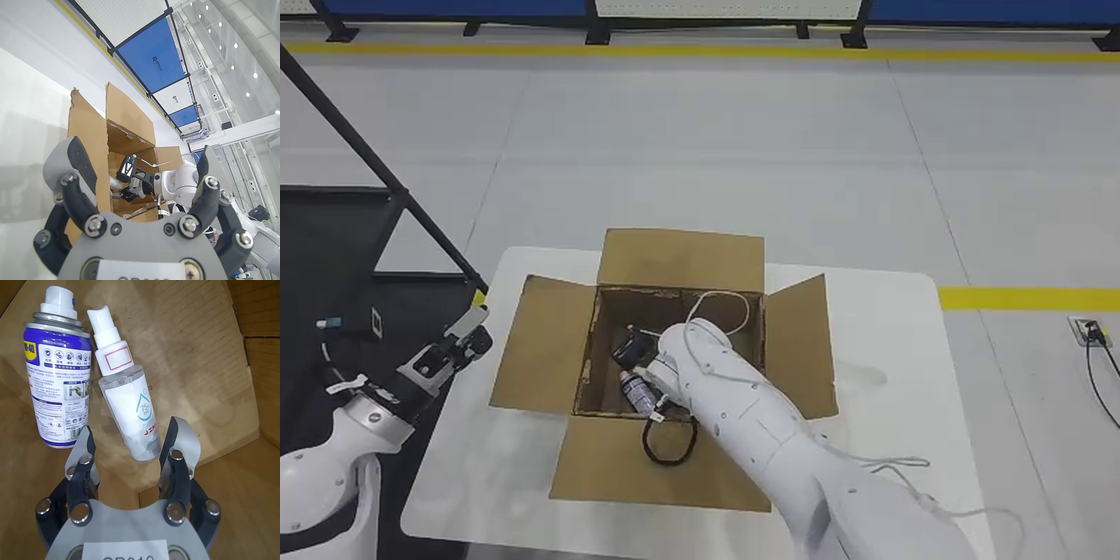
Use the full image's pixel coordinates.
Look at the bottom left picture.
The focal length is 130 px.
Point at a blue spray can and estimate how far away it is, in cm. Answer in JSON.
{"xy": [57, 386], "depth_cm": 9.2}
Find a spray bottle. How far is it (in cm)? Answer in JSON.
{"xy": [127, 396], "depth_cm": 9.9}
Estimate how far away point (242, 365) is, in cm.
12.6
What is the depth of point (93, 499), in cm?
6.5
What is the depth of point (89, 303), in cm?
9.9
